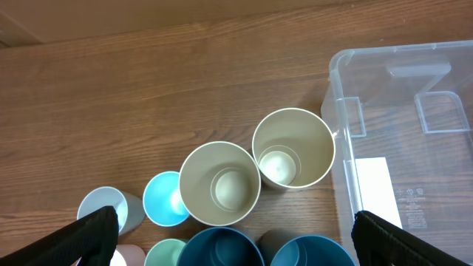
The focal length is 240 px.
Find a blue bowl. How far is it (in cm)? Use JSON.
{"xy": [166, 211], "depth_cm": 37.0}
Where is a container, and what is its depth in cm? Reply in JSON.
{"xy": [397, 103], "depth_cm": 43.8}
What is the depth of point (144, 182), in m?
0.44
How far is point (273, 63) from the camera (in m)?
0.49
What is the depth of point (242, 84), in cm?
47.8
